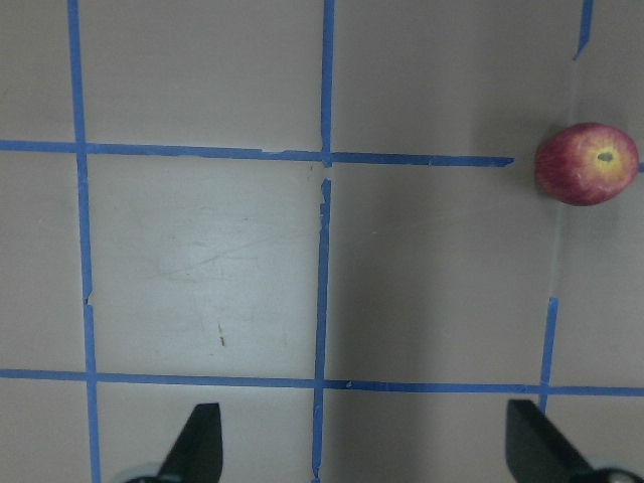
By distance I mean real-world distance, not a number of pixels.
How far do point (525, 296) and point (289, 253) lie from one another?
252mm

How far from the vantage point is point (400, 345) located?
49.7cm

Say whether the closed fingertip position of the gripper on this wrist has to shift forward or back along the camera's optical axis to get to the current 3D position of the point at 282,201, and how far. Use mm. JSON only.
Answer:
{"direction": "forward", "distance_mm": 308}

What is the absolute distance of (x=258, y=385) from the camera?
0.505 meters

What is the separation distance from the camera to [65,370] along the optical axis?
1.647ft

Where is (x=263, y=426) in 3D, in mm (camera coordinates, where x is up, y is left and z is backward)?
(-205, 70, -514)

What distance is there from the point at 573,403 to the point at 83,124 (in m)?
0.590

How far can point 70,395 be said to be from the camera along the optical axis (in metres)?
0.508

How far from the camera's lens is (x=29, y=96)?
44.9 cm

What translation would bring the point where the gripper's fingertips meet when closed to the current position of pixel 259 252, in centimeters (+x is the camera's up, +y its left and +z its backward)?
(4.7, 8.1, -31.8)

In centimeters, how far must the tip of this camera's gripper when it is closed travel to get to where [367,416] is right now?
37.9

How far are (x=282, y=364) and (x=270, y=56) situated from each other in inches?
12.37

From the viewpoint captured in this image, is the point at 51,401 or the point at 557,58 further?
the point at 51,401

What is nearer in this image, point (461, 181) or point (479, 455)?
point (461, 181)

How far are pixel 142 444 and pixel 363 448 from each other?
0.247 meters

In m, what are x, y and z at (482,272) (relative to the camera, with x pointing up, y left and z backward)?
(-0.033, -0.162, -0.483)

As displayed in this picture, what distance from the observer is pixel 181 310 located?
490mm

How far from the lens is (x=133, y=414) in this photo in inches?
20.15

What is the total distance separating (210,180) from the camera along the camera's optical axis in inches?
18.30

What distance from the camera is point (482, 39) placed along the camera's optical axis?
0.441m

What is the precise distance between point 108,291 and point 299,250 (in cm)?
20.5

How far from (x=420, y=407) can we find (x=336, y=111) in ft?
1.075

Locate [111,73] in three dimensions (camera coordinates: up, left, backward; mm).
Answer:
(160, 207, -446)

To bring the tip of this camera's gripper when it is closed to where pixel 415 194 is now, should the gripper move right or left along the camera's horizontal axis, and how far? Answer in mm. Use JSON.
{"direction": "right", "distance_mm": 77}

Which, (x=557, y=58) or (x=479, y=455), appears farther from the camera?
(x=479, y=455)
